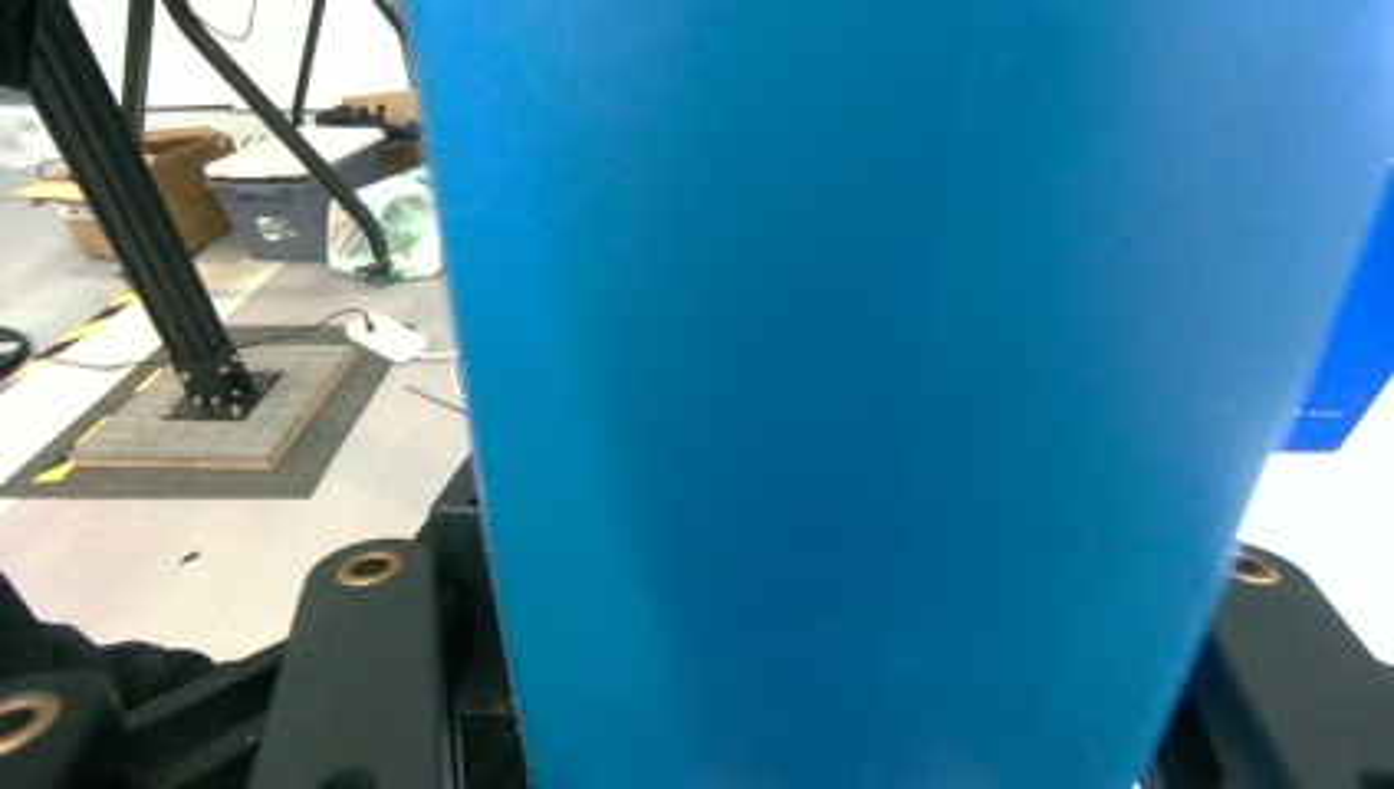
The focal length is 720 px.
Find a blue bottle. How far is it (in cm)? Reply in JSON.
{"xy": [902, 258], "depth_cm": 4.4}
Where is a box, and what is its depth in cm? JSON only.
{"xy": [182, 149], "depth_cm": 244.3}
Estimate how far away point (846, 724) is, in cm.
6.3
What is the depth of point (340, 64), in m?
3.331
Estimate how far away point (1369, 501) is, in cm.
35.4
